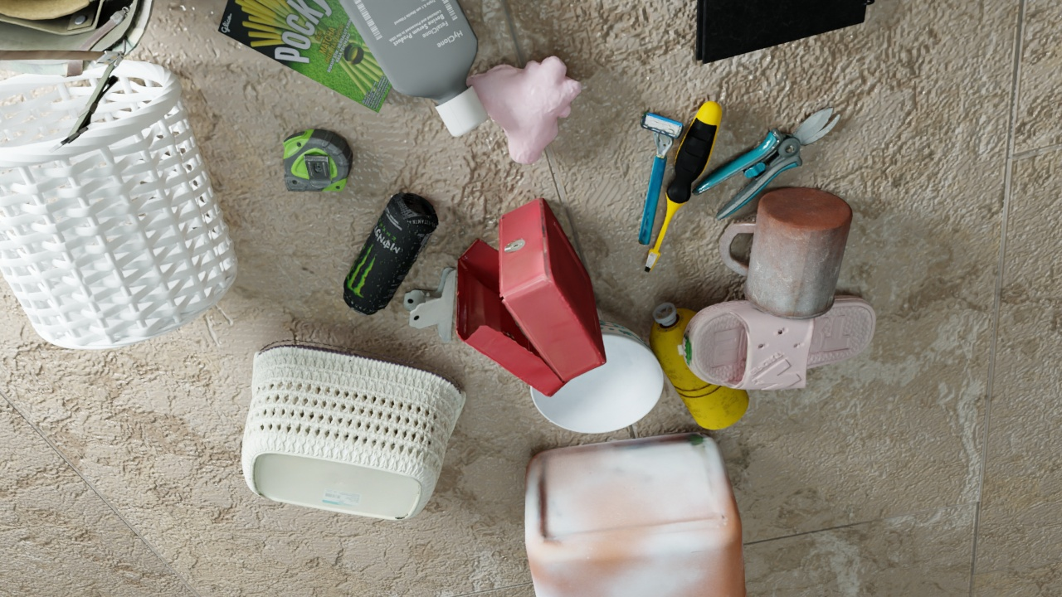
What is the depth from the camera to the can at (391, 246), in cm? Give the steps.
Opposite edges: (422, 196), (355, 311)
Physical span across the view ≈ 13.5 cm
Span in the image = √((422 − 355)² + (311 − 196)²) = 133 px
Focal length ≈ 760 px
Distance from the camera = focal length × physical span / span in the image = 760 × 13.5 / 133 = 77.1 cm
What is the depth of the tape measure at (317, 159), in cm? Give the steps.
Opposite edges: (283, 159), (352, 159)
Physical span across the view ≈ 6.6 cm
Span in the image = 352 − 283 = 69 px
Distance from the camera = focal length × physical span / span in the image = 760 × 6.6 / 69 = 72.7 cm
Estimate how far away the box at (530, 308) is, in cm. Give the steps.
Opposite edges: (505, 213), (594, 369)
Physical span across the view ≈ 17.7 cm
Span in the image = √((594 − 505)² + (369 − 213)²) = 180 px
Distance from the camera = focal length × physical span / span in the image = 760 × 17.7 / 180 = 74.7 cm
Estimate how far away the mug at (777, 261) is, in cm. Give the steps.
Opposite edges: (719, 243), (846, 242)
Physical span across the view ≈ 12.9 cm
Span in the image = √((846 − 719)² + (243 − 242)²) = 127 px
Distance from the camera = focal length × physical span / span in the image = 760 × 12.9 / 127 = 77.2 cm
